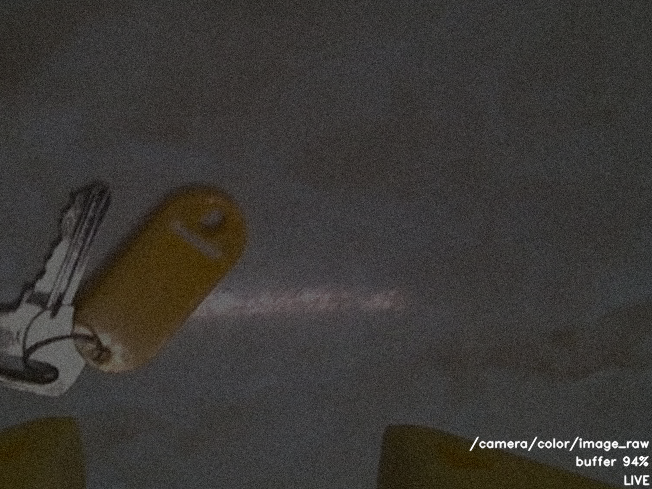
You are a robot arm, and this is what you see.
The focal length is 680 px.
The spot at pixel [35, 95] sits 12.2 centimeters from the camera.
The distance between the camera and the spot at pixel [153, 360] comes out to 16.1 centimeters.
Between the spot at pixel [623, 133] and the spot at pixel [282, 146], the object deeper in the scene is the spot at pixel [623, 133].
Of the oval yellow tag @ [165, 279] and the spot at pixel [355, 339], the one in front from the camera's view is the oval yellow tag @ [165, 279].
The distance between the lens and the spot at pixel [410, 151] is 16.2 centimeters.
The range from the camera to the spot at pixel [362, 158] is 15.7 centimeters.
